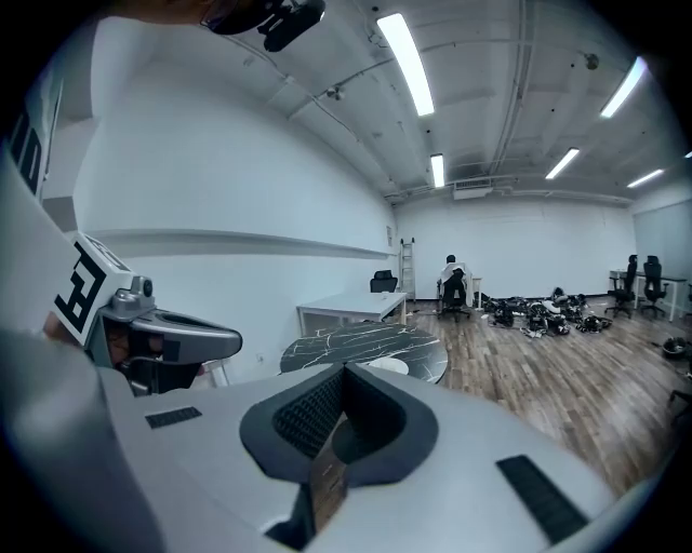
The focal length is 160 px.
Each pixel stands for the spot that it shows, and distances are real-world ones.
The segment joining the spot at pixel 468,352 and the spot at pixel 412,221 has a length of 392 centimetres.
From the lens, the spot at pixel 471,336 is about 202 centimetres away.
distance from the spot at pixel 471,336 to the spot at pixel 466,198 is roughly 368 centimetres
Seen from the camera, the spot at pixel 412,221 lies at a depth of 451 centimetres.
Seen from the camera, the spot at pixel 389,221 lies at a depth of 432 centimetres.
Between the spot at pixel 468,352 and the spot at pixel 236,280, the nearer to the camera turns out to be the spot at pixel 236,280.
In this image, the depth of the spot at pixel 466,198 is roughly 354 centimetres.
